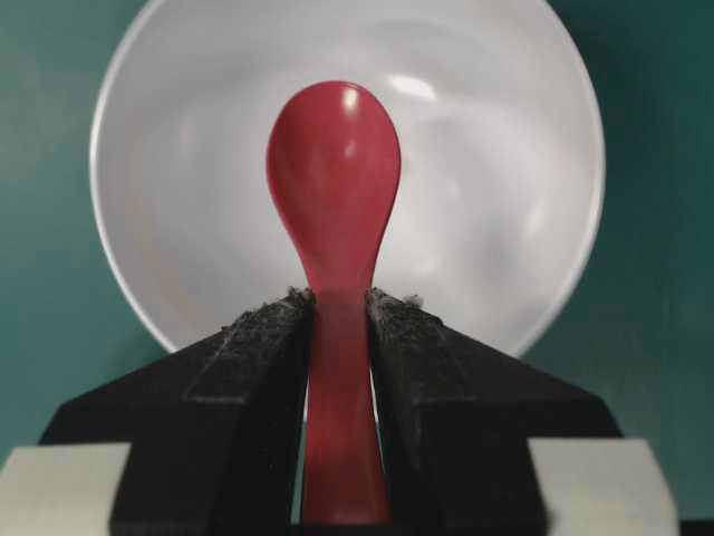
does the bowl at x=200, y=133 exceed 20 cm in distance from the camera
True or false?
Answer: true
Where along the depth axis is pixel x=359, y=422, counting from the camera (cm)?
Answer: I'd estimate 14.7 cm.
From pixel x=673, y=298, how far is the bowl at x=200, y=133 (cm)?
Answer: roughly 19.3 cm
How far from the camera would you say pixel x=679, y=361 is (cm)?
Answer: Roughly 28.7 cm from the viewpoint.
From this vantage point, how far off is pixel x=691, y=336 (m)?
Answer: Roughly 0.286 m from the viewpoint.
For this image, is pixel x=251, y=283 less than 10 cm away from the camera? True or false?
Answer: false
